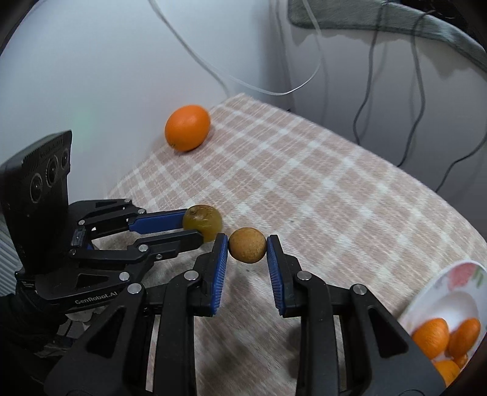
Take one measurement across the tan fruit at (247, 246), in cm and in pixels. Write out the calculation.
Real span ≈ 2.3 cm
Endpoints: (247, 227), (247, 263)
Apparent span = 263 - 227 = 36 px
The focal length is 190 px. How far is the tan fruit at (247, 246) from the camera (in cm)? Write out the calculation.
Depth = focal length · real span / apparent span = 190 · 2.3 / 36 = 12.1 cm
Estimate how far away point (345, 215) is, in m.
0.157
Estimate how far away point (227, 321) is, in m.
0.129
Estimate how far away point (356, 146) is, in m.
0.197
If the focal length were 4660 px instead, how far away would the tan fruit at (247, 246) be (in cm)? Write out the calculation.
Depth = focal length · real span / apparent span = 4660 · 2.3 / 36 = 297.7 cm
